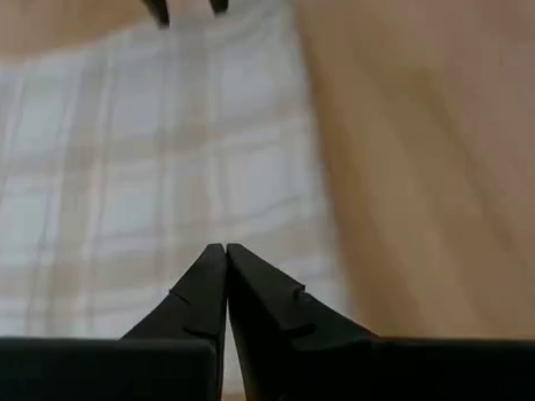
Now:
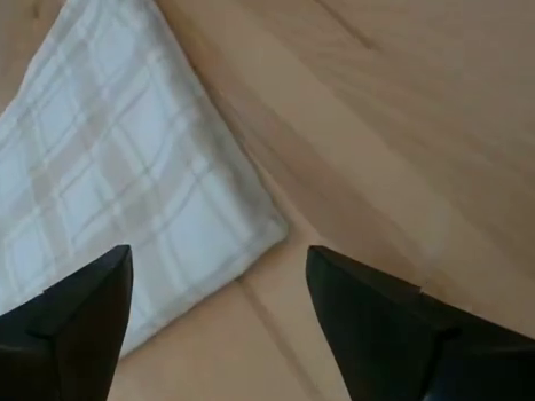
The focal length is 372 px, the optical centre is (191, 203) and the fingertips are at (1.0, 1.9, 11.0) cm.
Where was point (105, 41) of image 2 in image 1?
[237, 67]
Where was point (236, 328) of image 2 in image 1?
out of view
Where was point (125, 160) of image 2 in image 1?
[206, 196]
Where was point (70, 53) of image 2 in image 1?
[186, 50]
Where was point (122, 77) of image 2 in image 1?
[243, 114]
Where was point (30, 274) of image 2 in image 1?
[13, 244]
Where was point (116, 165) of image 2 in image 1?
[193, 194]
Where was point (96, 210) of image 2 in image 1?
[144, 225]
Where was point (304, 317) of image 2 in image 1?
out of view
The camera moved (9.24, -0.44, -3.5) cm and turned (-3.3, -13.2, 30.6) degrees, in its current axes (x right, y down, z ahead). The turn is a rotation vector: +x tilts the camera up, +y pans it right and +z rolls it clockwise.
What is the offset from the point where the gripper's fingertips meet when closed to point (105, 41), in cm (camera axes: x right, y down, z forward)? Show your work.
Same point in image 1: (237, 67)
Lens distortion: small
Corrected for the turn = (237, 67) rotated by (3.3, 13.2, -30.6) degrees = (238, 10)
Shift in x = 238 − 105 = 133 px
Pixels from centre = 238 − 191 = 47 px
Depth = (focal length × move right − pixels from centre × move ahead) / shift = (372 × 9.24 − 47 × (-3.5)) / 133 = (3437.28 − (-164.5)) / 133 = 3601.78 / 133 = 27.1 cm
Right of the camera = (x − centre x) × depth / focal length = (105 − 191) × 27.1 / 372 = -6.3 cm
Down from the camera = (y − centre y) × depth / focal length = (41 − 203) × 27.1 / 372 = -11.8 cm
Offset = (right, down, depth) − fingertips = (-6.3, -11.8, 27.1) − (1.0, 1.9, 11.0) = (-7.3, -13.7, 16.1) cm
Between the fingers? no
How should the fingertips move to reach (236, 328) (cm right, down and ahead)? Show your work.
Same point in image 1: out of view, so can't triangulate
Depth ≈ 18.6 cm
Right of the camera = (x − centre x) × depth / focal length = (236 − 191) × 18.6 / 372 = 2.3 cm
Down from the camera = (y − centre y) × depth / focal length = (328 − 203) × 18.6 / 372 = 6.2 cm
Offset = (right, down, depth) − fingertips = (2.3, 6.2, 18.6) − (1.0, 1.9, 11.0) = (1.3, 4.3, 7.6) cm
Between the fingers? no
